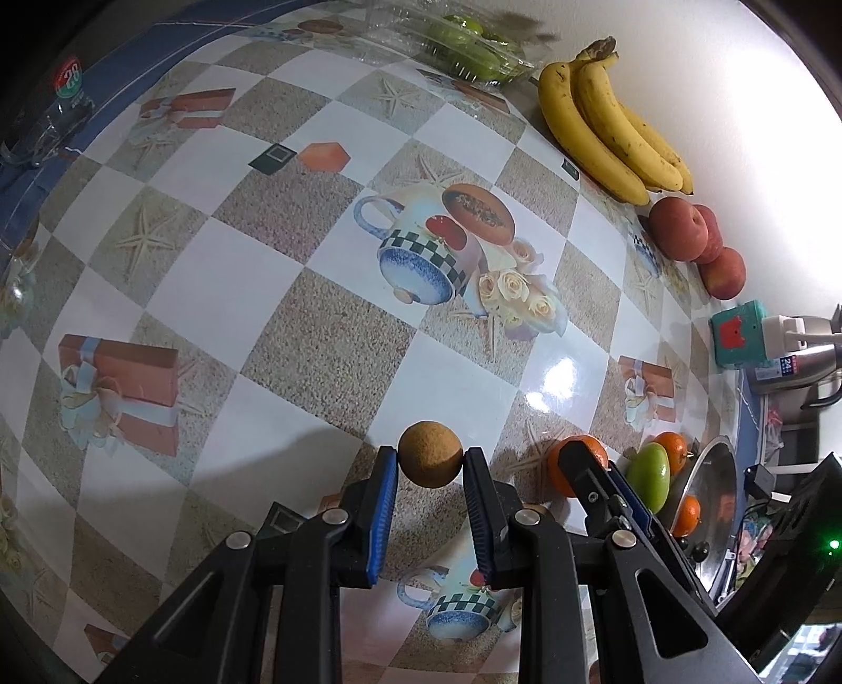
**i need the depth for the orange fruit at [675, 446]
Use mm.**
191 mm.

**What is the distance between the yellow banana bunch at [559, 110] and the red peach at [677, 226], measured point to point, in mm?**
163 mm.

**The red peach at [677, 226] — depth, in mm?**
230 mm.

